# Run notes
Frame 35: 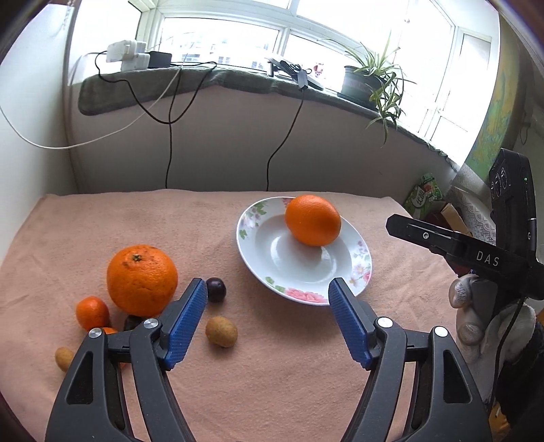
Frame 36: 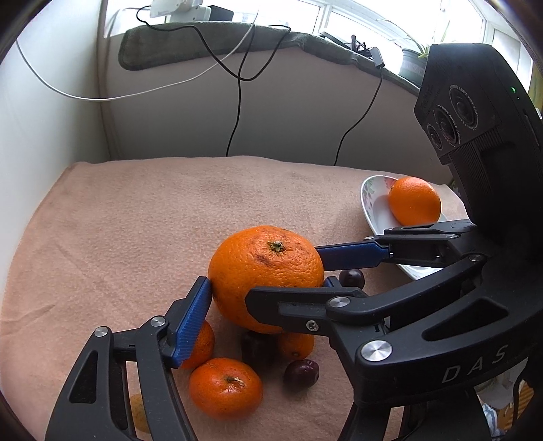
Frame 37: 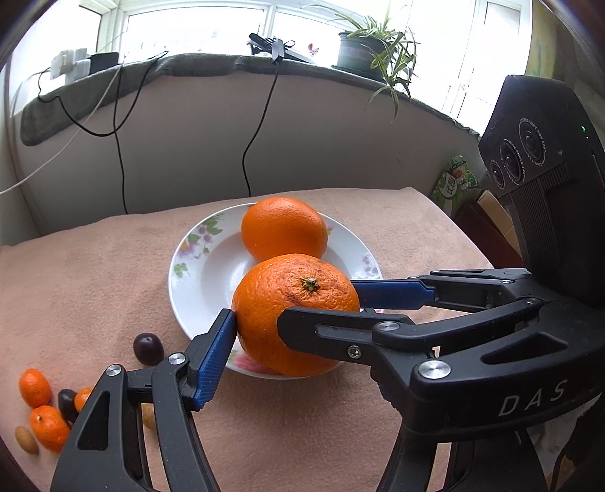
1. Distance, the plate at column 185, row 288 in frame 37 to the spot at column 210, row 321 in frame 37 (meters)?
0.032
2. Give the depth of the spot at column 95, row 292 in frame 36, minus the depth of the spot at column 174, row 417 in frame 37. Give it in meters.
0.071
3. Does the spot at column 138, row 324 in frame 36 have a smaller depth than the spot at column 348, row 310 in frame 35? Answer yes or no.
no
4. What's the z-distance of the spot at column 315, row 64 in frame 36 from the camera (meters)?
0.287
